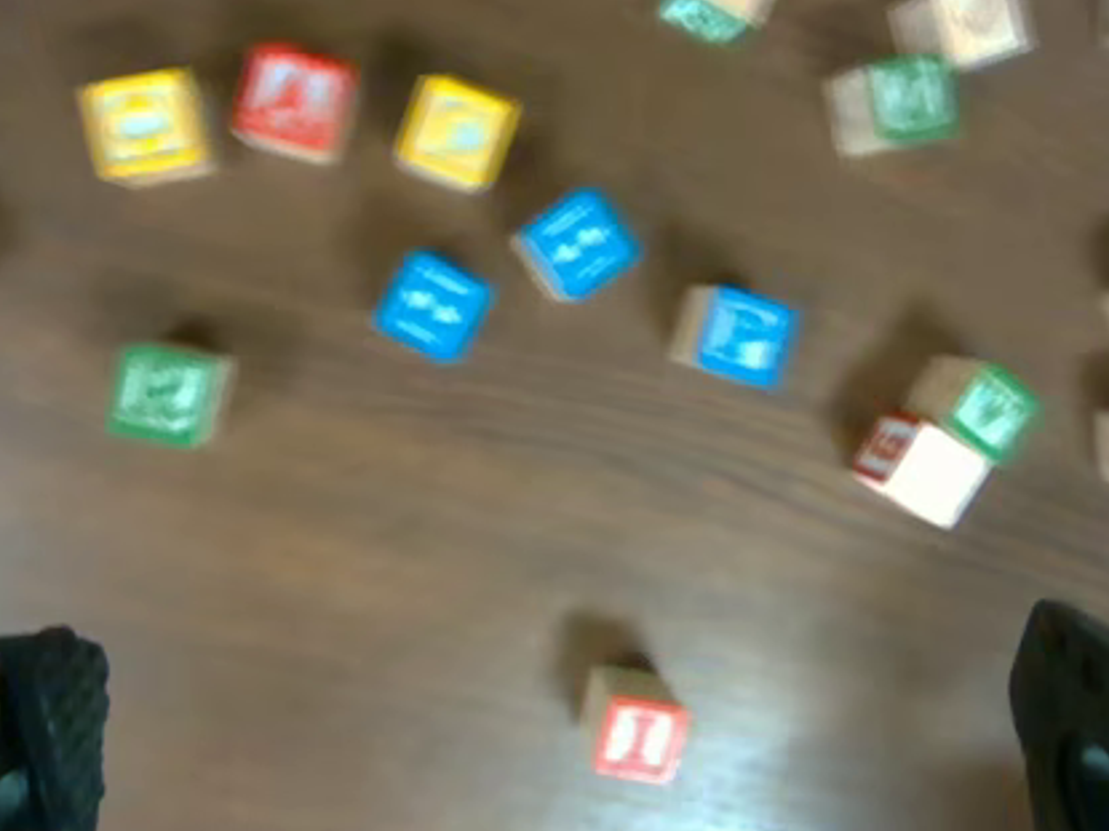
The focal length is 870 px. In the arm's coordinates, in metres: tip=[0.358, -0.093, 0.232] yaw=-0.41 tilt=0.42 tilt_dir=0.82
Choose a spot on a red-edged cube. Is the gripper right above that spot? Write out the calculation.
Red-edged cube: pixel (297, 86)
Spot straight below the gripper: (437, 415)
Gap right in the image ≈ -0.049 m
Gap up in the image ≈ 0.114 m
Image right, in the arm's axes = (cos(yaw), sin(yaw)) = (cos(-0.41), sin(-0.41)) = (0.917, -0.399)
Image up, in the arm's axes = (-sin(yaw), cos(yaw)) = (0.399, 0.917)
Move = gap right · image right + gap up · image up = -0.049 · (0.917, -0.399) + 0.114 · (0.399, 0.917) = (0.001, 0.124) m
Goal = tip + move = (0.358, -0.093) + (0.001, 0.124) = (0.359, 0.031) m
Length of the move = √(0.001² + 0.124²) = 0.124 m
Lined up (within 0.02 m)? 0.124 ≥ 0.02, so no
